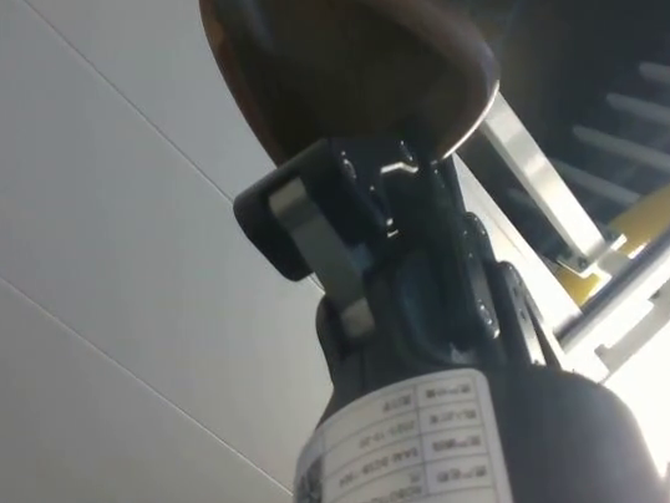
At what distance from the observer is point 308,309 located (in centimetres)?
158.8

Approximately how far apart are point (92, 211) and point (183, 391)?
0.424 m

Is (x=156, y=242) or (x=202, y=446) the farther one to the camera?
(x=202, y=446)

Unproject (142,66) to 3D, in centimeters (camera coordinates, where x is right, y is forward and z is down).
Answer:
(-33.4, 131.4, -32.1)

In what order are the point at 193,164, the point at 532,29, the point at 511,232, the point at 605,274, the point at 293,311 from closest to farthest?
the point at 193,164
the point at 293,311
the point at 511,232
the point at 605,274
the point at 532,29

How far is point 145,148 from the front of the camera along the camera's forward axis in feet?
4.472

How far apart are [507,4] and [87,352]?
1.993 meters

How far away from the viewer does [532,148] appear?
251.6cm

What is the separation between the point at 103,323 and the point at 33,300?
135mm

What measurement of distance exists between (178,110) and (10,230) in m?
0.367

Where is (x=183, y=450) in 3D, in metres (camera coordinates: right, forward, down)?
(-0.319, 1.597, 0.419)

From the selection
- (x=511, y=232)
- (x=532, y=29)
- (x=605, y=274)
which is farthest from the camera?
(x=532, y=29)

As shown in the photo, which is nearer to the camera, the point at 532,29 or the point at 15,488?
the point at 15,488

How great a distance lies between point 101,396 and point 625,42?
7.802ft

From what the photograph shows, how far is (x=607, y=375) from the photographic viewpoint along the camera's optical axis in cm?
198.1

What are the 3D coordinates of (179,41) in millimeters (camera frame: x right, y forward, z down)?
(-271, 1322, -366)

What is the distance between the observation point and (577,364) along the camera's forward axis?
76.75 inches

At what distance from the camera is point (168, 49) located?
132.0cm

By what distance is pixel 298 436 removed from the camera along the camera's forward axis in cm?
168.2

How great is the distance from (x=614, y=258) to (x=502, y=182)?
779mm

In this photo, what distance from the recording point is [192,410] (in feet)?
5.162

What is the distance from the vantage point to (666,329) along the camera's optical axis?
1.940 meters
